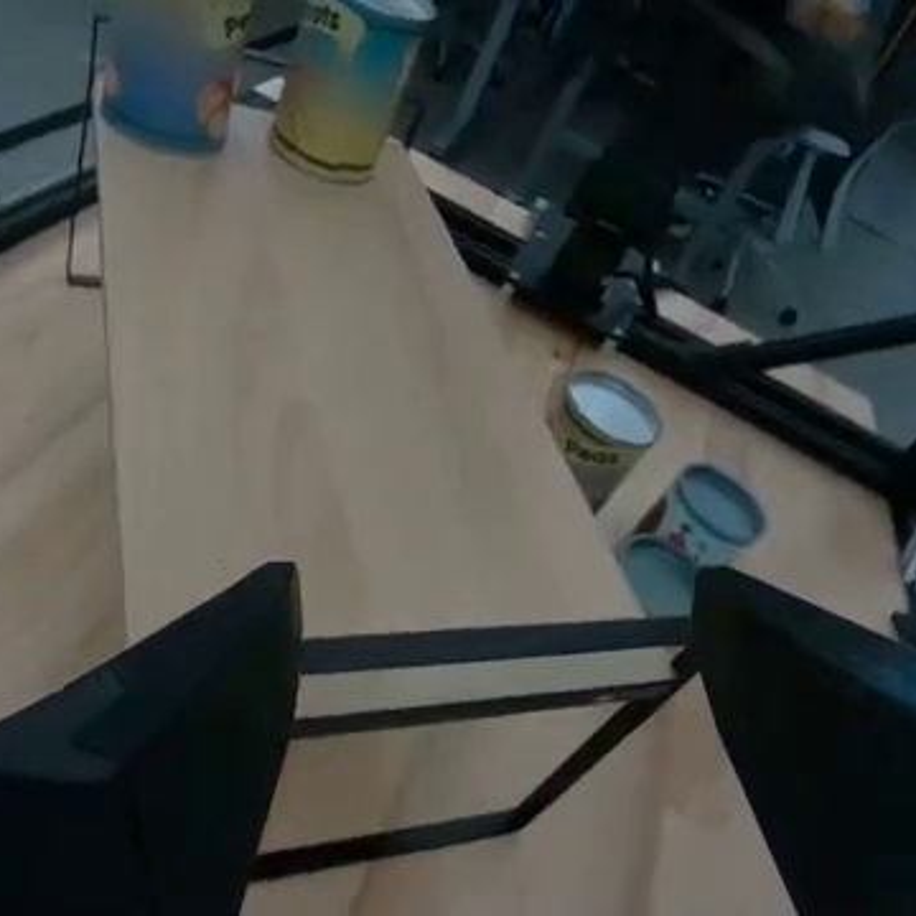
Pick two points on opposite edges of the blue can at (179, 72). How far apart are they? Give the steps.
Physical size ≈ 6.2 cm
Edges: (108, 65), (235, 78)
Apparent size = √((235 − 108)² + (78 − 65)²) = 128 px
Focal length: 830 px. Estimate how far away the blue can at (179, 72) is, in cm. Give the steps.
Distance = focal length × physical size ÷ apparent size = 830 × 6.2 ÷ 128 = 40.2 cm
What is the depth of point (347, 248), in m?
0.436
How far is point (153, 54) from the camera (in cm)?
39.6
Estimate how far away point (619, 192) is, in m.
0.683
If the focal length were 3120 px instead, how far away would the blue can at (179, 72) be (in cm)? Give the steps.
Distance = focal length × physical size ÷ apparent size = 3120 × 6.2 ÷ 128 = 151.1 cm
